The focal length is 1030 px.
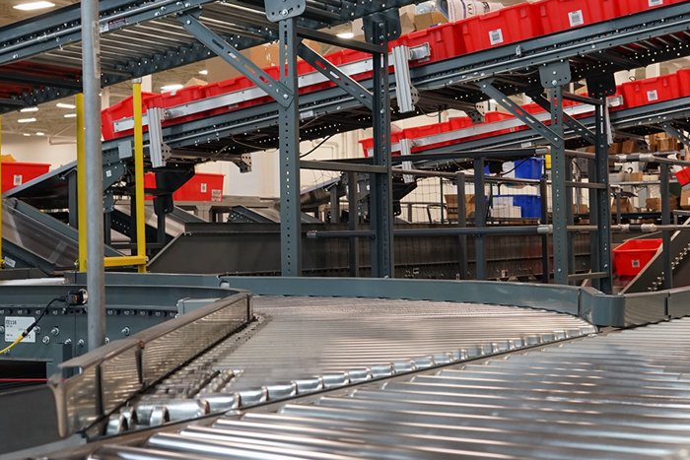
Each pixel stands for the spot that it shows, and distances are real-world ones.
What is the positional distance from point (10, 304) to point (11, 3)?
20.6m

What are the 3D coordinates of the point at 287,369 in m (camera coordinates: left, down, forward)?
(0.16, 0.38, 2.89)

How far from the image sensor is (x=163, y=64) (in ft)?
32.1

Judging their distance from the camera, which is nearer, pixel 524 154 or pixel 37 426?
pixel 37 426

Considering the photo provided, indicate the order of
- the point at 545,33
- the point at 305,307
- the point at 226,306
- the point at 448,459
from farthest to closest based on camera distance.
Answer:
1. the point at 545,33
2. the point at 305,307
3. the point at 226,306
4. the point at 448,459

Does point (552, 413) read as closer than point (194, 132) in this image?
Yes

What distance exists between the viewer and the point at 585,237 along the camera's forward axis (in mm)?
13523

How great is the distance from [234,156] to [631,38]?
207 inches

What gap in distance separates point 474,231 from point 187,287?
3436 mm

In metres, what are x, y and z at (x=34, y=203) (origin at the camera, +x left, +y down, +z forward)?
(3.72, -0.33, 12.60)

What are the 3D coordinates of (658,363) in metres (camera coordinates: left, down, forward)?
(-0.85, 0.36, 2.80)

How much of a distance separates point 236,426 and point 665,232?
28.0ft

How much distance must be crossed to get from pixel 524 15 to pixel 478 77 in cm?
70

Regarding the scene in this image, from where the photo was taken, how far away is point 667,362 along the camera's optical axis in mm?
2818

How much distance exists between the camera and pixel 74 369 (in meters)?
2.31

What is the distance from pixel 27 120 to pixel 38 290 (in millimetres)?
36428

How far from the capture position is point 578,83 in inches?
434

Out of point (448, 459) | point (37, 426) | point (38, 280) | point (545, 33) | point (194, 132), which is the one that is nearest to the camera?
point (448, 459)

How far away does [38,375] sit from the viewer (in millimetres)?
8263

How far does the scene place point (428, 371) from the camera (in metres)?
2.91

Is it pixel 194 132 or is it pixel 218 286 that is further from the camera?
pixel 194 132

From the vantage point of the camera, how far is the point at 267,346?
351 cm

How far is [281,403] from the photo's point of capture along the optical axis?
96.8 inches
